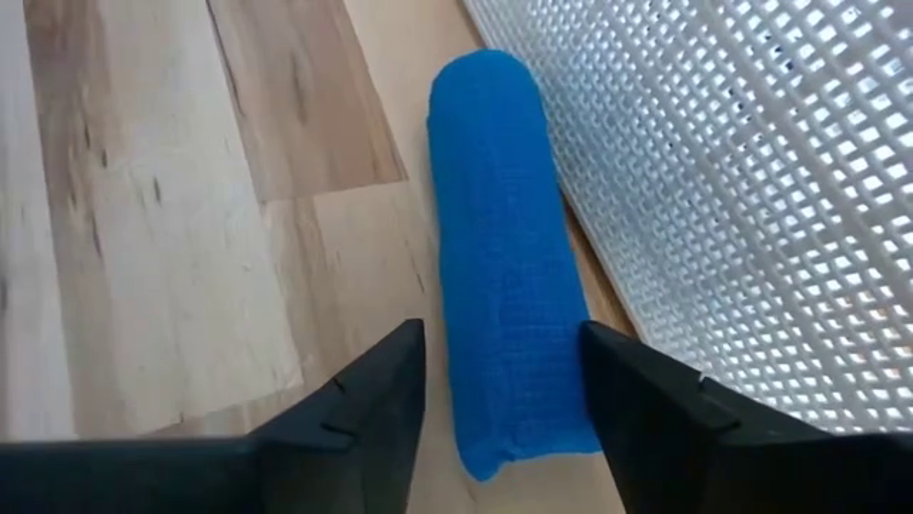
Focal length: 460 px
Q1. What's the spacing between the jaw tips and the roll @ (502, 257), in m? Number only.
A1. 0.019

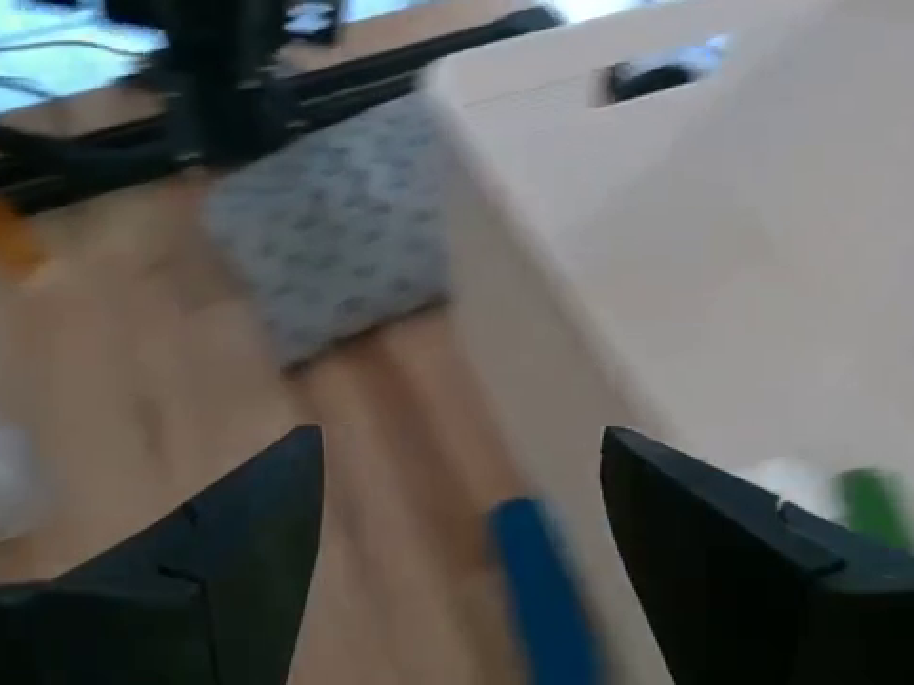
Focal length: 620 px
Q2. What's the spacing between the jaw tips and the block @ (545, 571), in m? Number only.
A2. 0.260

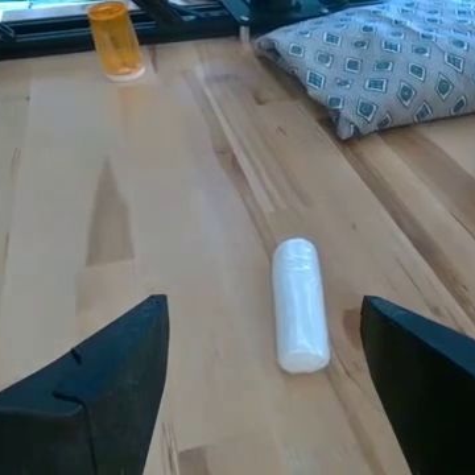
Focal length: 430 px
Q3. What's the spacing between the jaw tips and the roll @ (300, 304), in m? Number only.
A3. 0.121

